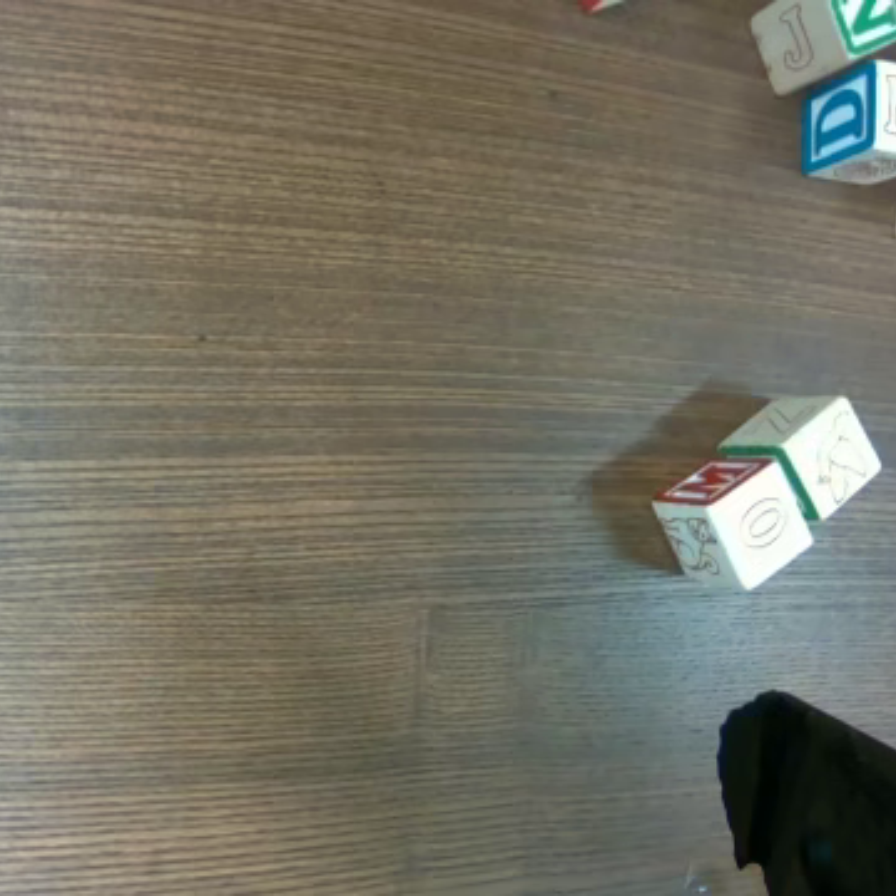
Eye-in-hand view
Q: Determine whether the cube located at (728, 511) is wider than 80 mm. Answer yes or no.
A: no
